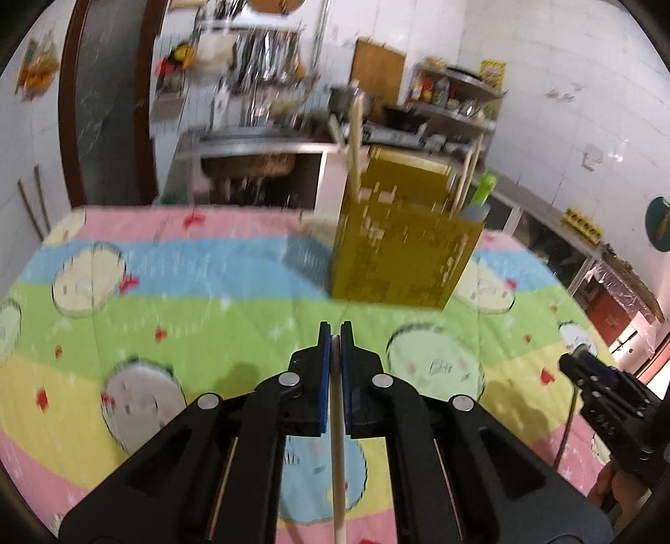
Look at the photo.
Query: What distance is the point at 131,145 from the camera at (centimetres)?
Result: 99.7 cm
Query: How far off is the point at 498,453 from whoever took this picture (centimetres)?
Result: 4.2 cm
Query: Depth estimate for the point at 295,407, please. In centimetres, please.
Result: 6.5 cm
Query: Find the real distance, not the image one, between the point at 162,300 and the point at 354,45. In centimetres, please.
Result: 179.6 cm
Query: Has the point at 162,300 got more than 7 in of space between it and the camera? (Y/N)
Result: Y
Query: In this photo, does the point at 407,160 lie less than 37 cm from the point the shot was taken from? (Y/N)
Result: Y
